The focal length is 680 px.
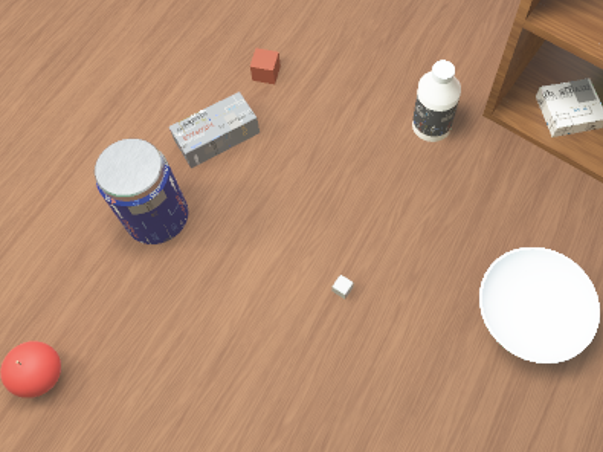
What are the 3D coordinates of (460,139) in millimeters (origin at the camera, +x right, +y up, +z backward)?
(240, 131, -1009)

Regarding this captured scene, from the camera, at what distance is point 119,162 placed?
852 mm

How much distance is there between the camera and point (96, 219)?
98.8 cm

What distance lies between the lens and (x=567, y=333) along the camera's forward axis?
871mm

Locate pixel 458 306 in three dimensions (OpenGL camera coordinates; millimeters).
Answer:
(211, -107, -906)

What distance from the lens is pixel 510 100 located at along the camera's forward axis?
101.8 centimetres

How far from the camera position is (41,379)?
851mm

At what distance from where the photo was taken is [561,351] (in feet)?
2.79

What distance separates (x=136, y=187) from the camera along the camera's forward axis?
0.84m

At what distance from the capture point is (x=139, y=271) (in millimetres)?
953

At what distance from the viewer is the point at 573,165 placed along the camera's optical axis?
0.98 metres

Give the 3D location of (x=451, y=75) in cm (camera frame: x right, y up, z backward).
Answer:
(20.1, 20.2, -89.0)
